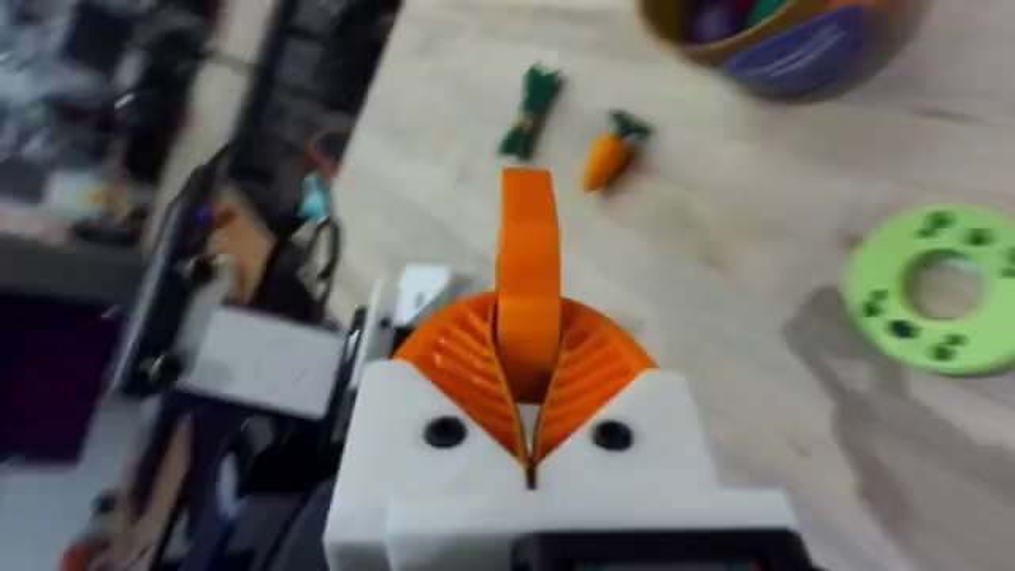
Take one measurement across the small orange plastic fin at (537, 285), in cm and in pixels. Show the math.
True size ≈ 1.9 cm
Opposite edges: (497, 285), (560, 285)
Size in pixels = 560 − 497 = 63 px
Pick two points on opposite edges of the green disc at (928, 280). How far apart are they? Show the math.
True size ≈ 8.5 cm
Opposite edges: (928, 208), (928, 368)
Size in pixels = 368 − 208 = 160 px
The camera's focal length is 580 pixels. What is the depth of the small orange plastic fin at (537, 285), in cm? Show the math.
Distance = focal length × true size ÷ size in pixels = 580 × 1.9 ÷ 63 = 17.5 cm
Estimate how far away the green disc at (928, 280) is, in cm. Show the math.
Distance = focal length × true size ÷ size in pixels = 580 × 8.5 ÷ 160 = 30.8 cm
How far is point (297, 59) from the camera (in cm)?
276.7
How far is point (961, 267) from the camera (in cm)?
30.6
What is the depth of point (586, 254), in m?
0.513
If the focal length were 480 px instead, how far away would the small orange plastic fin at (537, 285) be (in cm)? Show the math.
Distance = focal length × true size ÷ size in pixels = 480 × 1.9 ÷ 63 = 14.5 cm
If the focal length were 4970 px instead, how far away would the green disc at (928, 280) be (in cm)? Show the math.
Distance = focal length × true size ÷ size in pixels = 4970 × 8.5 ÷ 160 = 264.0 cm
